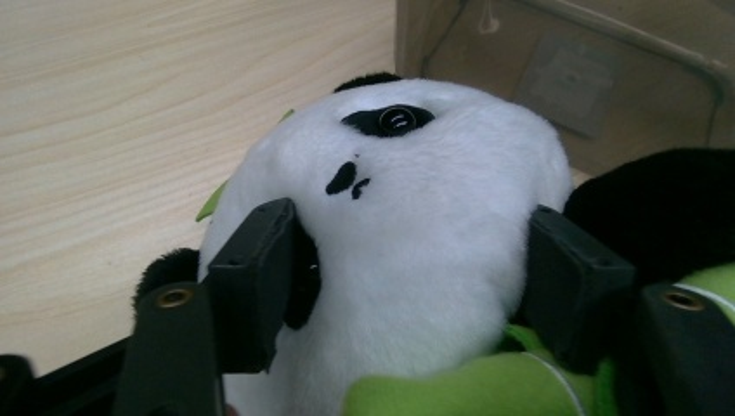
Find the depth of the surface at [656, 80]. In mm, please.
237 mm
What depth would a depth sensor at the camera report for the panda toy near [408, 252], in mm?
80 mm
